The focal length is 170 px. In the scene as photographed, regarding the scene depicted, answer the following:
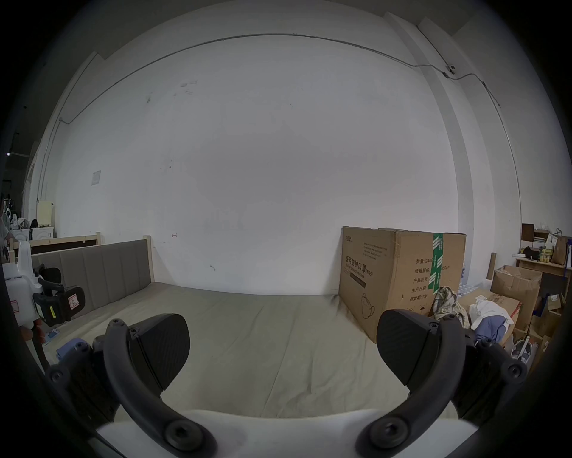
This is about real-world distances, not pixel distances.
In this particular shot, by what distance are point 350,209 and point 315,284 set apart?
0.580 metres

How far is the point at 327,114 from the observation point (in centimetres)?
110.2

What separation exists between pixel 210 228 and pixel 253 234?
0.317 m

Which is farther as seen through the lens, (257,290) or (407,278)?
(257,290)

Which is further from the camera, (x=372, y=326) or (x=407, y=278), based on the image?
(x=372, y=326)

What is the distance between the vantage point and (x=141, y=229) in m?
1.102

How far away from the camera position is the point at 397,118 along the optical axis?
43.07 inches

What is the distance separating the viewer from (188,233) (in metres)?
1.123

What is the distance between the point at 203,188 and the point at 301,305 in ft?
3.401

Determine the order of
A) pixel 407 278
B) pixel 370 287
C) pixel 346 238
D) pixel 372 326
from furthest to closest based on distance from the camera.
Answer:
pixel 346 238 → pixel 370 287 → pixel 372 326 → pixel 407 278

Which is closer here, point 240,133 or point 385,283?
point 385,283

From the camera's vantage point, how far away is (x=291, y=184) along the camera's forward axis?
1125 millimetres

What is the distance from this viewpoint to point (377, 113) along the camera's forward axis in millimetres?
1095

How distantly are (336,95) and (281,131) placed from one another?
0.621 m

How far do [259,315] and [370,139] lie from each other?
4.770ft

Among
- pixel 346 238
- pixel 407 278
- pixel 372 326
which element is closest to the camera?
pixel 407 278

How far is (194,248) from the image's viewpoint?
3.700ft

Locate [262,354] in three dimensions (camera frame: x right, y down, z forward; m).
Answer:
(-0.092, 0.478, 0.534)

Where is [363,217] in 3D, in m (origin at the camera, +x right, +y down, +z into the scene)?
(0.554, -0.086, 1.141)

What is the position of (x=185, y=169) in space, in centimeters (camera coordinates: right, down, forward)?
(-77.5, -45.9, 110.4)

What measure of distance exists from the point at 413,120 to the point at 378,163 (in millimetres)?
742

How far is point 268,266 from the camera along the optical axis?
1141mm

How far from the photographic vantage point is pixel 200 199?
1.116m
